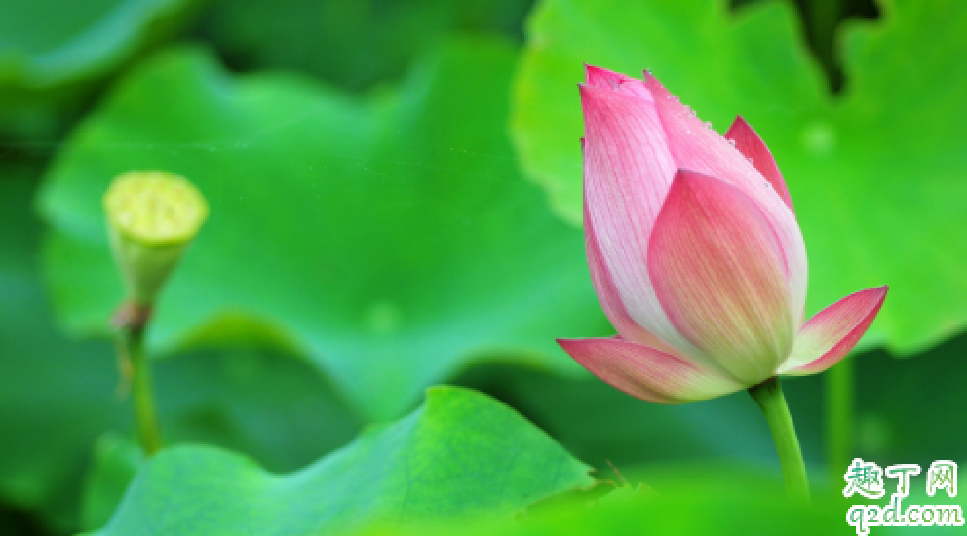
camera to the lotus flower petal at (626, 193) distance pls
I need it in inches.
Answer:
18.6
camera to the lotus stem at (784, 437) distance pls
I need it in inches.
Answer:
19.2
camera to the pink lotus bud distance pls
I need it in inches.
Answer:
18.7
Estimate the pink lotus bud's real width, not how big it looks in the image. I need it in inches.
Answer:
4.7
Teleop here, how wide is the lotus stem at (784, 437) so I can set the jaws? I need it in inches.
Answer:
0.3
